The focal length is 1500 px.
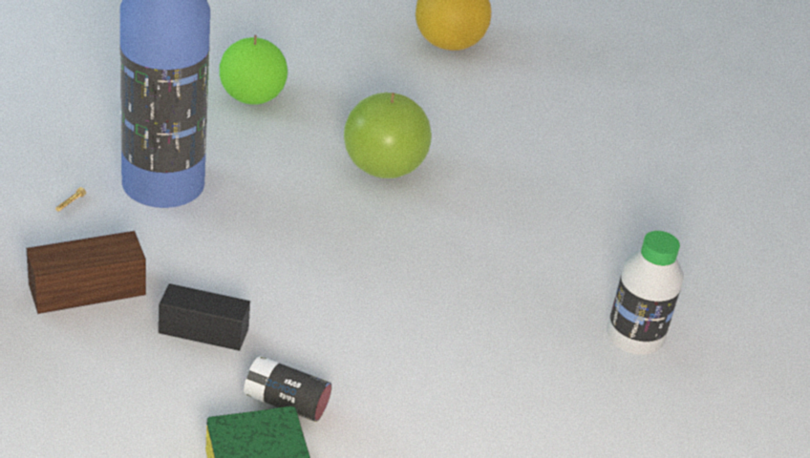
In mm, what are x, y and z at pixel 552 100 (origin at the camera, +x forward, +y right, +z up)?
(1561, 154, 134)

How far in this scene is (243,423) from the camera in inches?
43.89

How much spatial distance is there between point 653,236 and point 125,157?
18.59 inches

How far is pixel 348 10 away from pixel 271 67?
0.728ft

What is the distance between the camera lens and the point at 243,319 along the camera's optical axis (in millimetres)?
1207

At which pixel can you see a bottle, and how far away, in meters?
(647,295), 1.234 meters

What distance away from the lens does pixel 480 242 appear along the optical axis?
1.368 metres

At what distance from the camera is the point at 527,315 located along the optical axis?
51.11 inches

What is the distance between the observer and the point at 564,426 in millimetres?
1201

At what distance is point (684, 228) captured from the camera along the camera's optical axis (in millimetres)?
1418

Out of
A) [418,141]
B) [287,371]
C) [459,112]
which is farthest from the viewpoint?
[459,112]

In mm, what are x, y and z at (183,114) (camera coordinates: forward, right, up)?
(1297, -191, 100)

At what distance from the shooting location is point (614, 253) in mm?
1377

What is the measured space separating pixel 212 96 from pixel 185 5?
0.265 meters

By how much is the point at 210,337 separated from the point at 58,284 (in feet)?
0.430

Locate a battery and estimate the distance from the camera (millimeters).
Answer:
(287, 388), 1159 millimeters

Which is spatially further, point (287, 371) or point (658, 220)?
point (658, 220)

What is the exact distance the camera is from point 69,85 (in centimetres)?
148.6

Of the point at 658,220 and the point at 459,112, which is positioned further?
the point at 459,112
